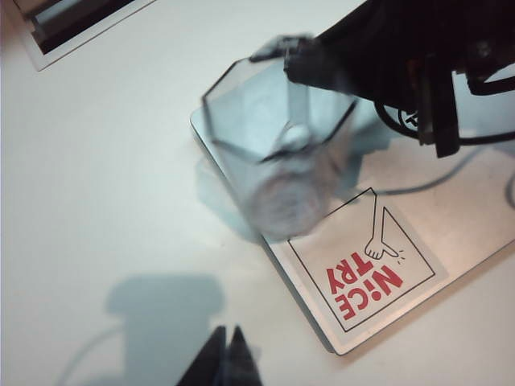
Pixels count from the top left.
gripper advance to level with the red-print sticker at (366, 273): 0.141 meters
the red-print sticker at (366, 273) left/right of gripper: Right
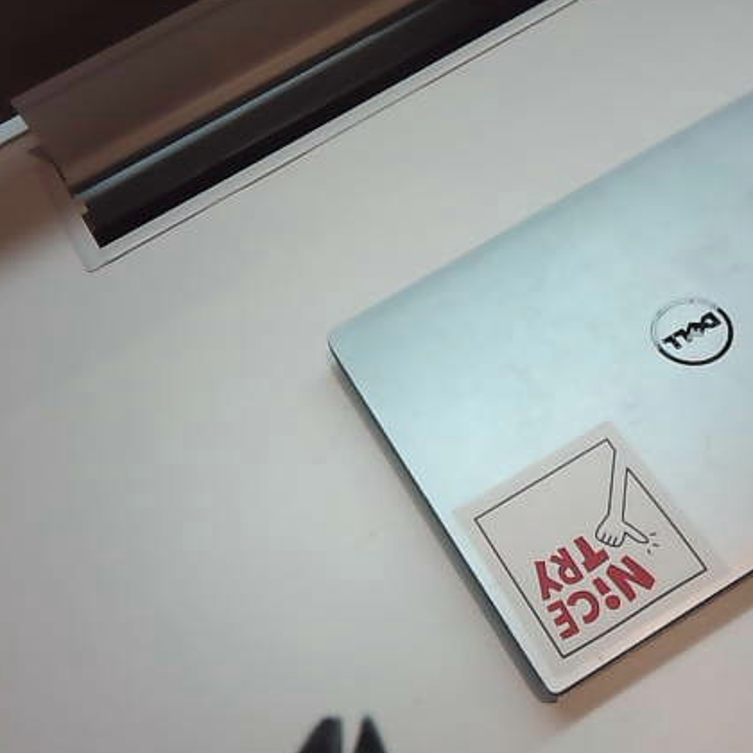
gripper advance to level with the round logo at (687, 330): 0.328 meters
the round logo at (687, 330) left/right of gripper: Right
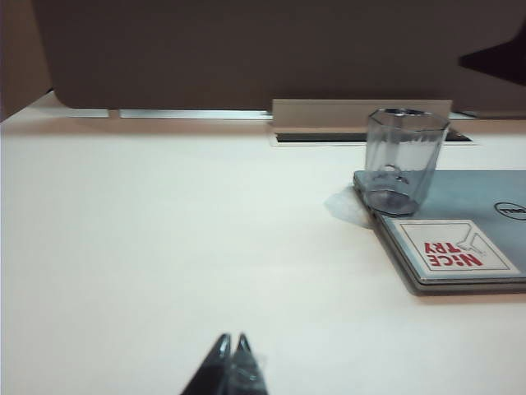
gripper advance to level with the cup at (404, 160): 0.309 meters
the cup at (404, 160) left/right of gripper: Right
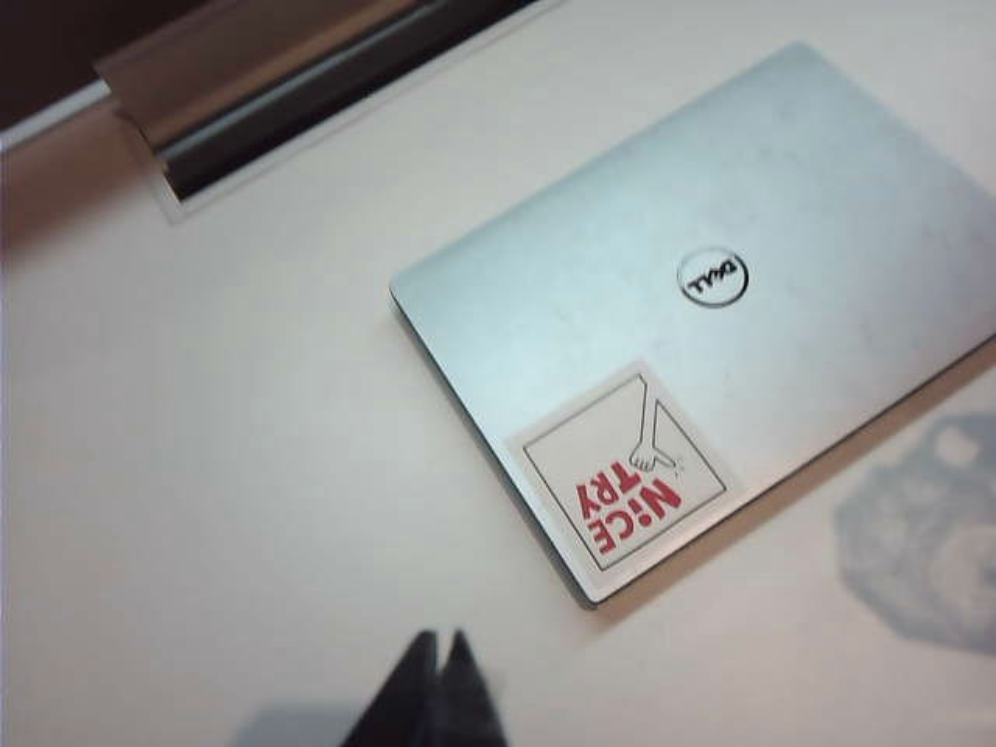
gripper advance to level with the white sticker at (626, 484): 0.229 meters
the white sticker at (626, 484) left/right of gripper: Right
